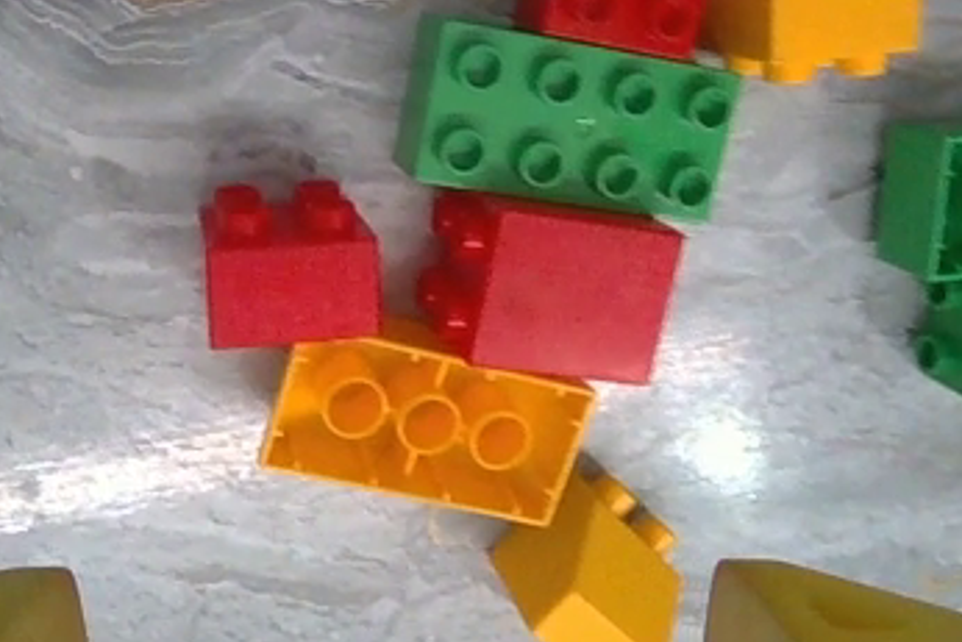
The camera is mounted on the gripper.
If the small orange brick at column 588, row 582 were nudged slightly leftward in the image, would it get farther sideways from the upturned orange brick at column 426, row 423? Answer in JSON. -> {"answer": "no"}
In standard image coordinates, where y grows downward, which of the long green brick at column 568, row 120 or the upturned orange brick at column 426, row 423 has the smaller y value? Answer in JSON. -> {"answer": "the long green brick"}
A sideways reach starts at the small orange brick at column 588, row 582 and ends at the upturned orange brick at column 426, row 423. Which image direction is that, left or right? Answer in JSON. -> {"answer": "left"}
